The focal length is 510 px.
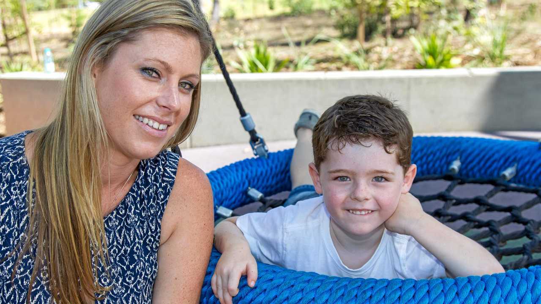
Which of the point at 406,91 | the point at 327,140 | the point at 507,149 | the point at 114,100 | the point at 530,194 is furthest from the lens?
the point at 406,91

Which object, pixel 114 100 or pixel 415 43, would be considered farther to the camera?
pixel 415 43

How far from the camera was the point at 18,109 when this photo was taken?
13.6 feet

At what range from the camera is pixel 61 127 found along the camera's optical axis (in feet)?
3.88

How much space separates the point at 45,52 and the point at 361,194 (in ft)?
12.7

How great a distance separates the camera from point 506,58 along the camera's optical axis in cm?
489

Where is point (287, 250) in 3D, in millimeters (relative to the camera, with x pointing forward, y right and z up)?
(1433, 48, -275)

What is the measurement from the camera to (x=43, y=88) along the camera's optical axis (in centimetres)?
404

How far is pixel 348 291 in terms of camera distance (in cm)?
109

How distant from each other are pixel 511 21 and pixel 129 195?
6229 mm

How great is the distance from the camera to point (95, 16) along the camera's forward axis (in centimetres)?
115

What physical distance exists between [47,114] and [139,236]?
3036 mm

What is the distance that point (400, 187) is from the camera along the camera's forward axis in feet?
4.34

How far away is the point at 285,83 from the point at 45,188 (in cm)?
298

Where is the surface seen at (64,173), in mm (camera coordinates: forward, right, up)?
(1166, -469, -48)

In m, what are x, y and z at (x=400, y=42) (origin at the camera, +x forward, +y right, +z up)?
(6.07, 1.54, 1.30)

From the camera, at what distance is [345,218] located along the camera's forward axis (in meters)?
1.29

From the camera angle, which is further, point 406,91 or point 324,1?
point 324,1

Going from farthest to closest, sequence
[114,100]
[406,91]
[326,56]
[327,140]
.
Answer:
[326,56] > [406,91] > [327,140] > [114,100]

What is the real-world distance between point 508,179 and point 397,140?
1053 mm

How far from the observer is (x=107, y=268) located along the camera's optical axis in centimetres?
121

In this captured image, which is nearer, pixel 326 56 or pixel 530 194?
pixel 530 194

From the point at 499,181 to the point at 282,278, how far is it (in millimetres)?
1343
